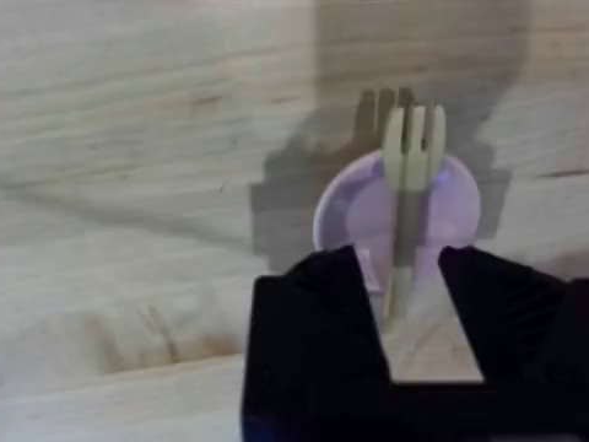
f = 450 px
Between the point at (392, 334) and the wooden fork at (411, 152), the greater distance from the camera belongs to the point at (392, 334).
